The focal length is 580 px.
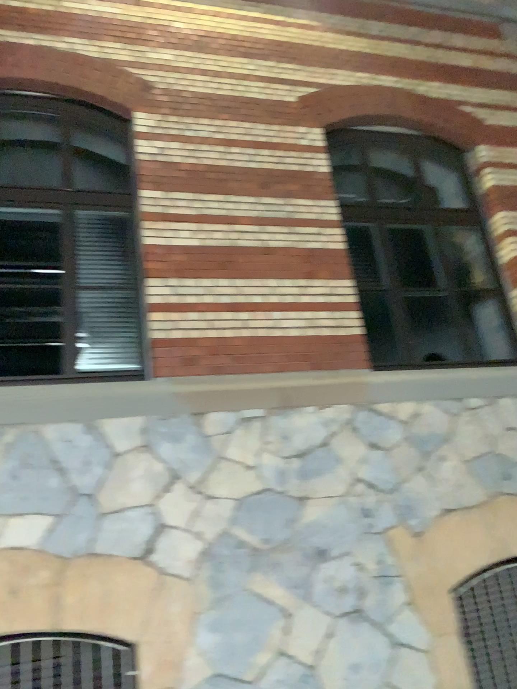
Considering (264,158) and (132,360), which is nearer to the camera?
(132,360)

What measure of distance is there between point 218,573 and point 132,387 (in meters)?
1.32

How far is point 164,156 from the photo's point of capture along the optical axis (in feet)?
15.8

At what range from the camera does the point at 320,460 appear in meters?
3.98

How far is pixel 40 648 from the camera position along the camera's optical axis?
325cm

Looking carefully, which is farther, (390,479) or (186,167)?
(186,167)

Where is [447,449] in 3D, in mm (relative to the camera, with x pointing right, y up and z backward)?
(1406, -832, -4266)

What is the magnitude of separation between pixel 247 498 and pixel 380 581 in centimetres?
102

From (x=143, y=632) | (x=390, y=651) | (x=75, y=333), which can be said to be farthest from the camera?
(x=75, y=333)

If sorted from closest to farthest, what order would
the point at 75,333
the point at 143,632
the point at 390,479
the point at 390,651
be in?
the point at 143,632 → the point at 390,651 → the point at 390,479 → the point at 75,333

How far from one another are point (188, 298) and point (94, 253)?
0.91 metres

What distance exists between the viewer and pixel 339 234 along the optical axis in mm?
4883

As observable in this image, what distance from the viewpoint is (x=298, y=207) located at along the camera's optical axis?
4.90m

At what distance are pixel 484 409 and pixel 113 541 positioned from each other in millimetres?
2908

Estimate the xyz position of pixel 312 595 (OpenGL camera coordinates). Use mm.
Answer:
(347, -1622, -3623)

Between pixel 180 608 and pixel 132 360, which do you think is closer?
pixel 180 608

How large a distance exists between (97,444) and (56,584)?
83 cm

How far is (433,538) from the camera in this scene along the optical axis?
3.96 metres

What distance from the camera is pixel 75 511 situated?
11.4 ft

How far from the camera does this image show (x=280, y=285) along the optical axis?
4566mm

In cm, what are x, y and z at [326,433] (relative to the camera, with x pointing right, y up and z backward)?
(48, -68, -407)

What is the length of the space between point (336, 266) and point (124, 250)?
68.7 inches

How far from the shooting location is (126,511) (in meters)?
3.54
